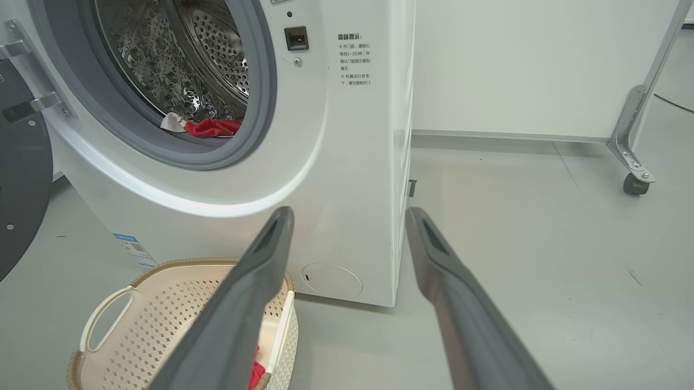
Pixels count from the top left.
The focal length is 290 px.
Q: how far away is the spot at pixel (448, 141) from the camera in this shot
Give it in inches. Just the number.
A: 41.1
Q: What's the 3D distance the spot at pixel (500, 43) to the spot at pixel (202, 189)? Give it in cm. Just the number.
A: 77.8
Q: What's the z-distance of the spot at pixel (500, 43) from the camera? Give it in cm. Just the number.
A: 74.2
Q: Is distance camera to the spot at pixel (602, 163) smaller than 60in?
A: yes
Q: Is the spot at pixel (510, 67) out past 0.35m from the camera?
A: yes
